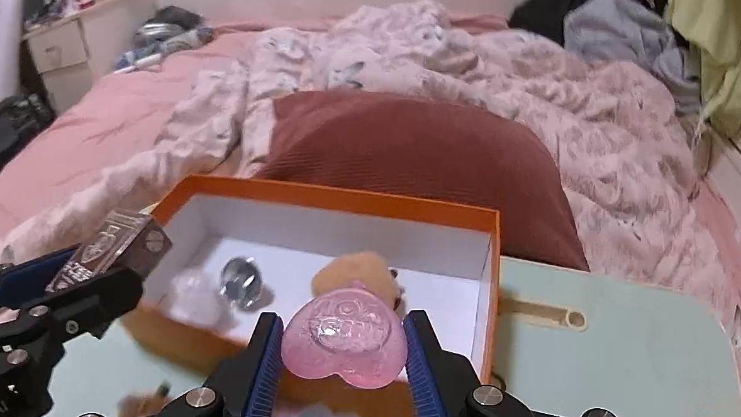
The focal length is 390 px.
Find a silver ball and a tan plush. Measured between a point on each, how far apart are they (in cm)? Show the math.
Silver ball: at (243, 280), depth ~ 26.2 cm
Tan plush: at (353, 273), depth ~ 25.3 cm
Difference in the image plane ~ 7.7 cm
Depth difference = 26.2 - 25.3 = 0.9 cm
Total distance = sqrt(difference in the image plane**2 + depth difference**2) = sqrt(7.7**2 + 0.9**2) = 7.8 cm
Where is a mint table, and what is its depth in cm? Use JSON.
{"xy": [626, 399], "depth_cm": 17.6}
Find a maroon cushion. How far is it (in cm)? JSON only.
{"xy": [406, 140], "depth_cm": 31.6}
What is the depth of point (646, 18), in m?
0.650
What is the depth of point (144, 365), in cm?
23.3
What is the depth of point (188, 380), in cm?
22.5
